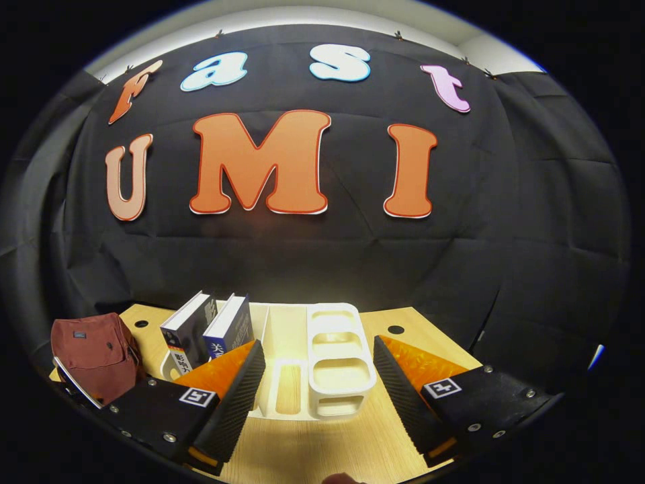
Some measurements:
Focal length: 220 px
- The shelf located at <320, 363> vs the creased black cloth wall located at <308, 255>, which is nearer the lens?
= shelf
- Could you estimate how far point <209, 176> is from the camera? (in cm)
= 46.8
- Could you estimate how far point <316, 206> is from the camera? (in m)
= 0.515
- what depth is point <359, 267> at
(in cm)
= 60.8
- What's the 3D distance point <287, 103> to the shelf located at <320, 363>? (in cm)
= 63.9
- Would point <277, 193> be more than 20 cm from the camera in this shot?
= Yep
